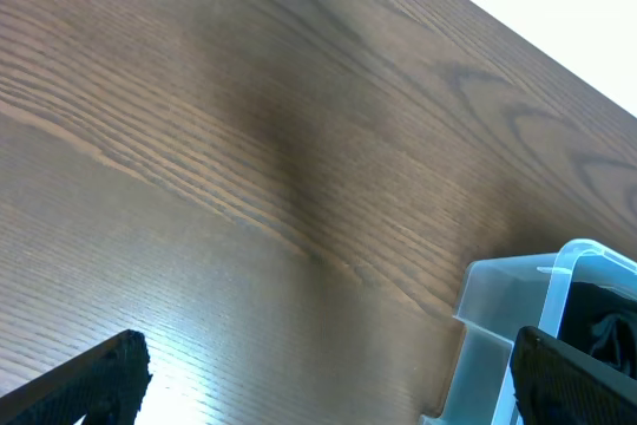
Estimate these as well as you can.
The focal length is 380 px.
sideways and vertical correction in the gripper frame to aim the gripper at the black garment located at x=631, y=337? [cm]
right: 22.7 cm and down: 13.0 cm

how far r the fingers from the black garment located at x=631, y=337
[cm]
~29.5 cm

